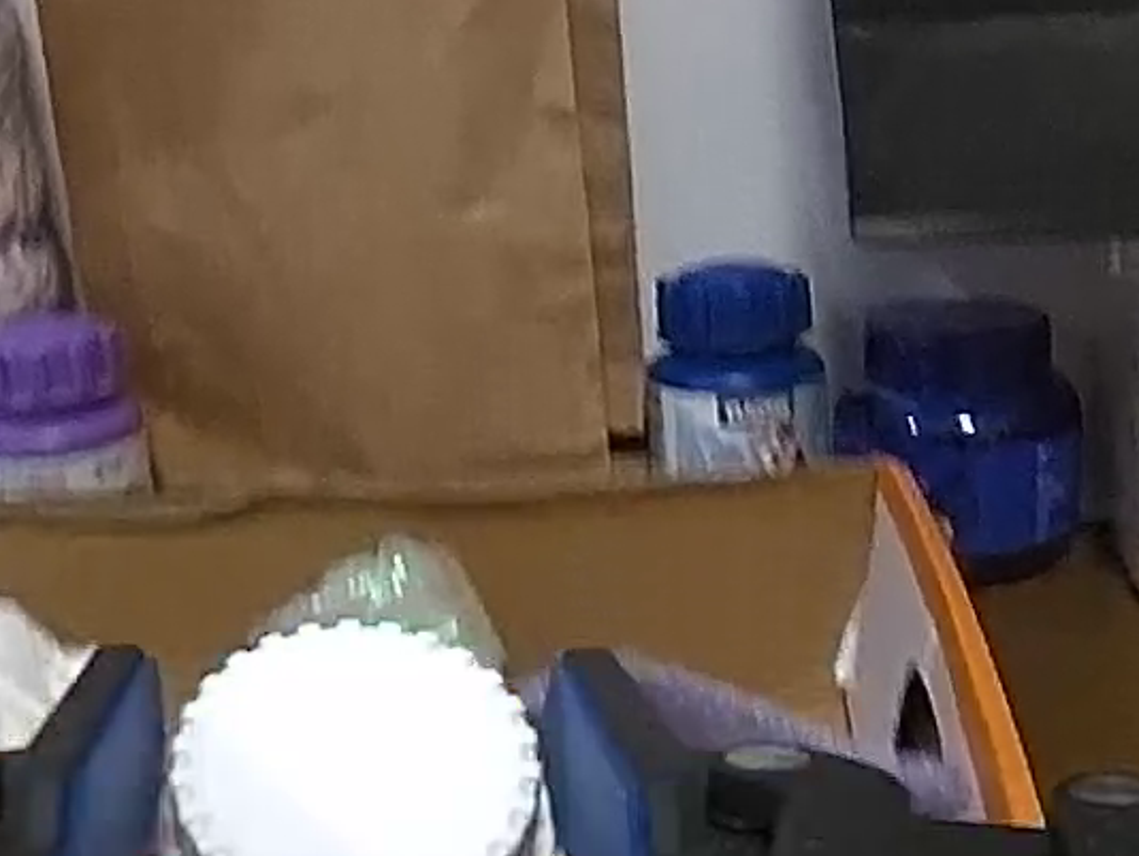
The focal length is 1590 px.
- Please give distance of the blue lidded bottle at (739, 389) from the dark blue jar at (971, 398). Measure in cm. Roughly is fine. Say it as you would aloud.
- Eight centimetres
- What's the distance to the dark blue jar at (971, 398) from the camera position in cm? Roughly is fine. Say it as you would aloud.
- Forty-nine centimetres
